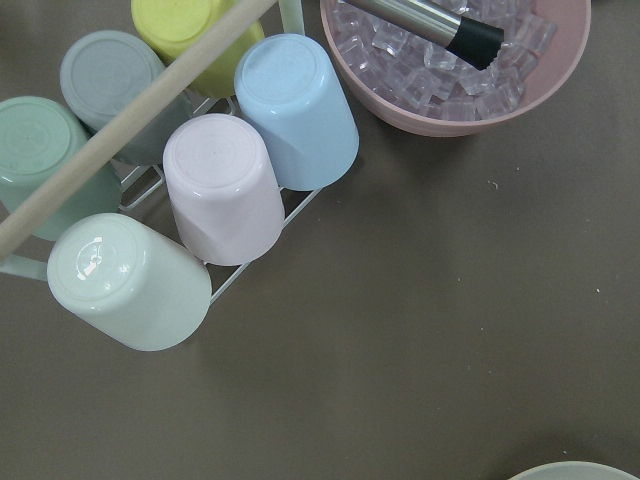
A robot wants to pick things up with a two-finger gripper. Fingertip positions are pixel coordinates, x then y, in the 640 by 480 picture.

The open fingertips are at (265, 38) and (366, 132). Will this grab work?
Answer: No

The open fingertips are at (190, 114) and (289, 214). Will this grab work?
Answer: Yes

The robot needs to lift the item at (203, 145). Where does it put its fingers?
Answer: [[181, 121], [287, 216]]

